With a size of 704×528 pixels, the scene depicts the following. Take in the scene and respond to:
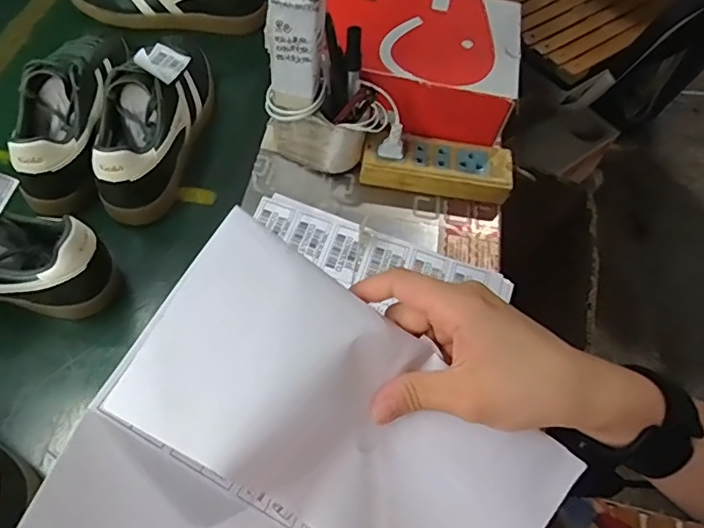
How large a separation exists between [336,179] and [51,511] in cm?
42.8

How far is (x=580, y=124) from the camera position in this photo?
125.7 cm

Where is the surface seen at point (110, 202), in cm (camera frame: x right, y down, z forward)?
(-24.9, -6.3, 52.7)

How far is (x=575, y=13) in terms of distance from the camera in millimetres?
975

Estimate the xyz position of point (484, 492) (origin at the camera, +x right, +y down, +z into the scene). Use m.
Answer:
(0.074, 0.130, 0.318)

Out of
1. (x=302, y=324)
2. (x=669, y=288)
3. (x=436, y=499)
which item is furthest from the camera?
(x=669, y=288)

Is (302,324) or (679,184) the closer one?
(302,324)

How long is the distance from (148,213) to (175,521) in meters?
0.376

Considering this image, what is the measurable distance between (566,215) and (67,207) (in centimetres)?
74.9

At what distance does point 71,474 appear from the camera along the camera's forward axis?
212 mm

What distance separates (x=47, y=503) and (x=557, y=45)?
1.011 metres

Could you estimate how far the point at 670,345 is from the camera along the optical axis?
1293mm

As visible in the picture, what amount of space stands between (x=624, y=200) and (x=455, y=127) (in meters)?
1.146

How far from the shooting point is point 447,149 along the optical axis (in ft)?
1.848

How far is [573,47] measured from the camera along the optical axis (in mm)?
941

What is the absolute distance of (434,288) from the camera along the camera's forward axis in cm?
29.2

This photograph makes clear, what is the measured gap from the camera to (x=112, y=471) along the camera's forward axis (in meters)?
0.225

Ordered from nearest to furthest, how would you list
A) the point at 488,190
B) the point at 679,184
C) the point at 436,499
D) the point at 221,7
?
the point at 436,499
the point at 488,190
the point at 221,7
the point at 679,184

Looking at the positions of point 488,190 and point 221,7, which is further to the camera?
point 221,7

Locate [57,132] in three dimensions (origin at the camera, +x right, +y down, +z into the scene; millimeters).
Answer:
(-322, -143, 550)

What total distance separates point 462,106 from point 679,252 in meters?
1.204

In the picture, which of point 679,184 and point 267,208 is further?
point 679,184

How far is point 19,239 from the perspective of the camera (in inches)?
18.24
